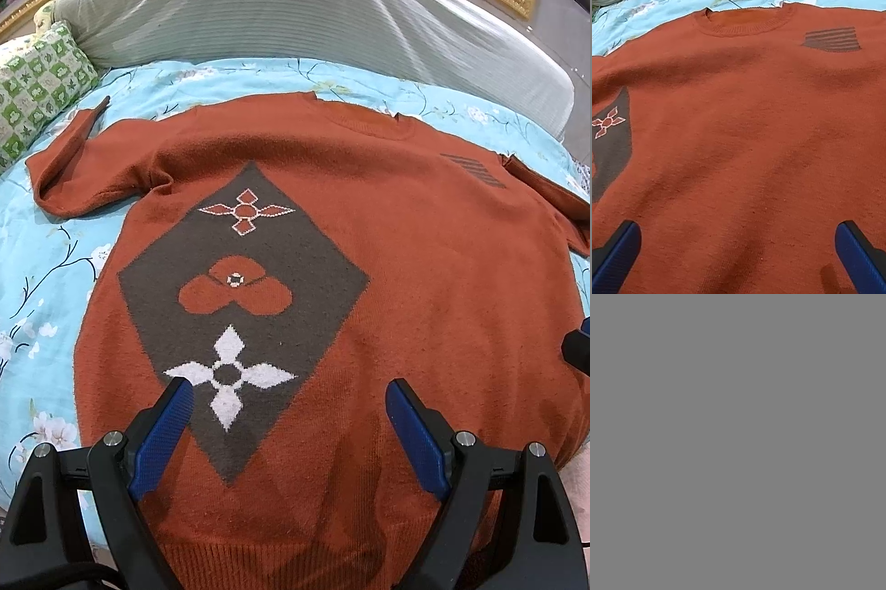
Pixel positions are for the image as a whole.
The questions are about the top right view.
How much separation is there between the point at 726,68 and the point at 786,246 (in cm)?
19.8

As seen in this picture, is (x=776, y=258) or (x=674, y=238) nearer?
(x=776, y=258)

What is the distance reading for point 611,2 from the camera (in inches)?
23.05

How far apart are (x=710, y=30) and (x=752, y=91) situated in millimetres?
172

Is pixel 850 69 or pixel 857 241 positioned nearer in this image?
pixel 857 241

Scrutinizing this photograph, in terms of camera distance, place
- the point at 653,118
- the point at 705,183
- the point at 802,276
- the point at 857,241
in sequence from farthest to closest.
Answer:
the point at 653,118
the point at 705,183
the point at 802,276
the point at 857,241

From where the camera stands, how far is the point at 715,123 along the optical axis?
241 mm

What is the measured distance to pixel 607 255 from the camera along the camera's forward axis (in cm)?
7.8

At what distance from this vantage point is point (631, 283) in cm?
15.9

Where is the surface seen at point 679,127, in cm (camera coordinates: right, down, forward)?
(-6.1, -2.0, 24.8)

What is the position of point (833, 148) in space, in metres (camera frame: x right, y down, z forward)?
(0.075, 0.001, 0.186)

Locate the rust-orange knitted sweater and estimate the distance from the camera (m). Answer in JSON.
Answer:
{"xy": [760, 137], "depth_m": 0.217}

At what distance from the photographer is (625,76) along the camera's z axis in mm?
313

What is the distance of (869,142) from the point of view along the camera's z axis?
6.83 inches

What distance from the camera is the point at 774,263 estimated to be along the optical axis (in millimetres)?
152

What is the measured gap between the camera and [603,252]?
0.261ft

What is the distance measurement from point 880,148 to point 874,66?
0.097 metres

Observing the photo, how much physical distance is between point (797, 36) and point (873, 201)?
22.4 cm
